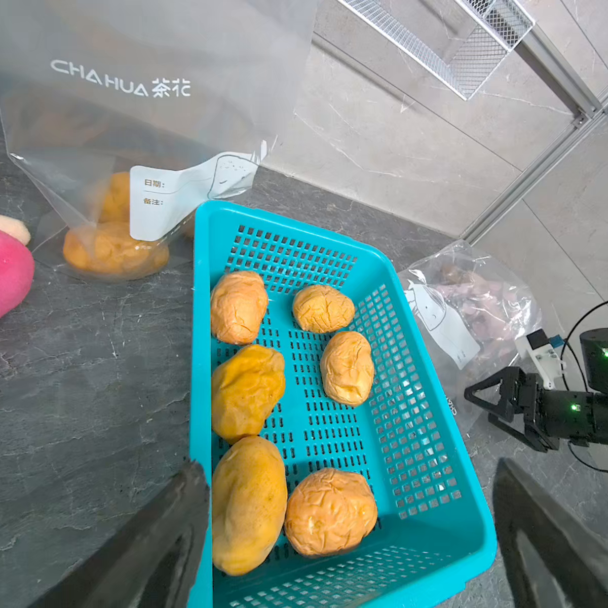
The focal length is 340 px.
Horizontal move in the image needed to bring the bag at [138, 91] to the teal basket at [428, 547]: right.
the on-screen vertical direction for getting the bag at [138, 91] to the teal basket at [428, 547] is down
